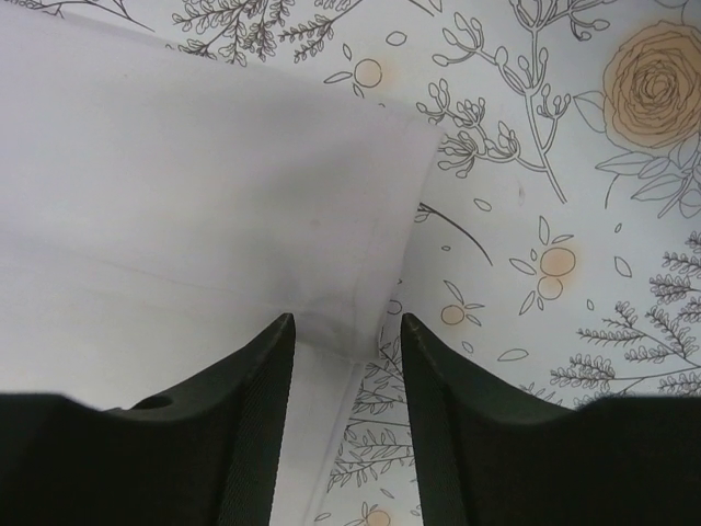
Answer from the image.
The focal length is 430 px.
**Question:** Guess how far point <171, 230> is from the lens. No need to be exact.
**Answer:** 0.15 meters

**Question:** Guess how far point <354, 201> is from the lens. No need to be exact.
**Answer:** 0.15 meters

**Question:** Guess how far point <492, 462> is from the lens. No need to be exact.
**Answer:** 0.05 meters

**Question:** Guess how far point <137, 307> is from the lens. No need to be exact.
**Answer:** 0.16 meters

